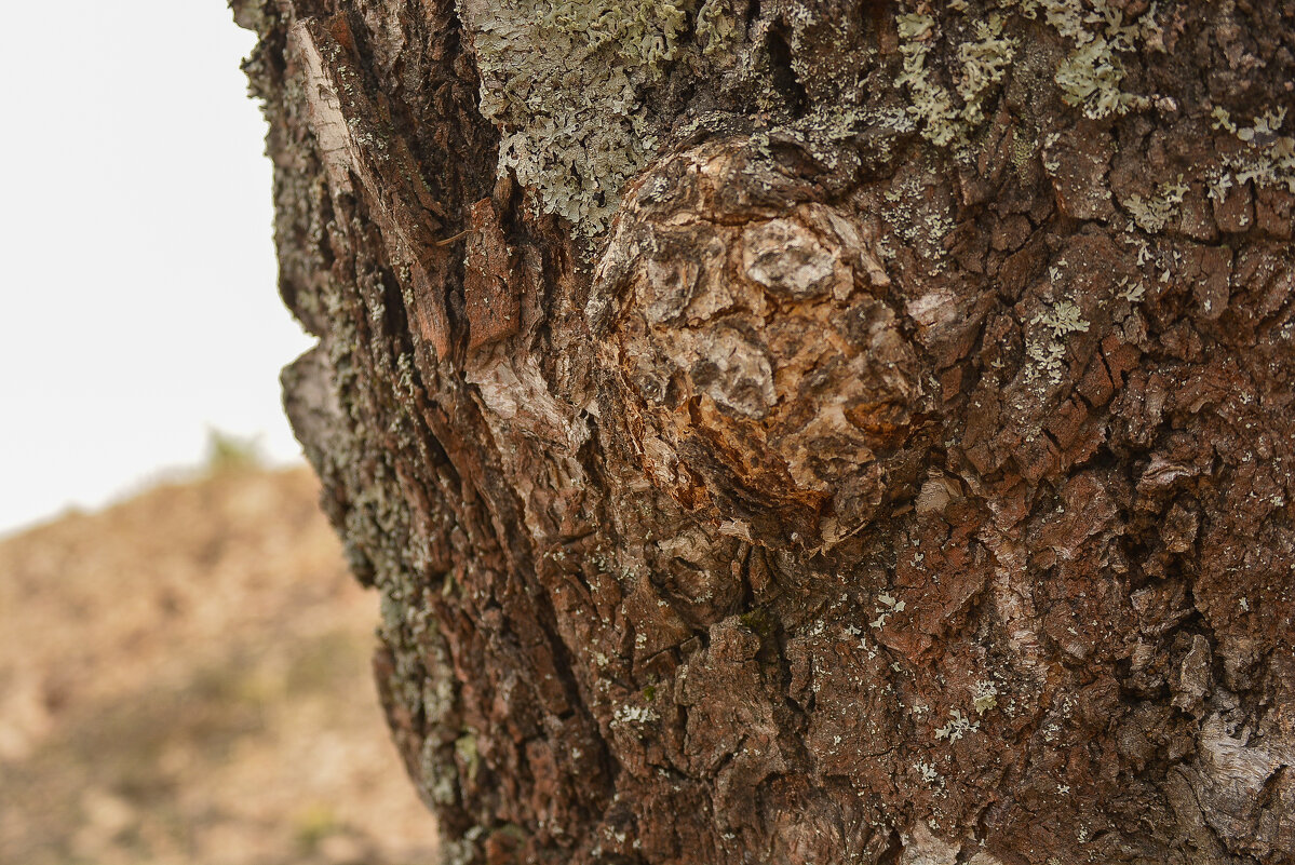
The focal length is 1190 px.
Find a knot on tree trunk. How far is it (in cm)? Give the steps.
Position in the image: (756, 349)
Edge pixels: (675, 154), (838, 539)
Size in the image = sqrt((838 - 675)^2 + (539 - 154)^2) = 418 px
True size ≈ 10.5 cm
Distance = focal length * true size / size in the image = 1190 * 10.5 / 418 = 29.9 cm
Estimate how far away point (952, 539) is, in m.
0.32
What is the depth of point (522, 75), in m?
0.33
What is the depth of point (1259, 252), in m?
0.29
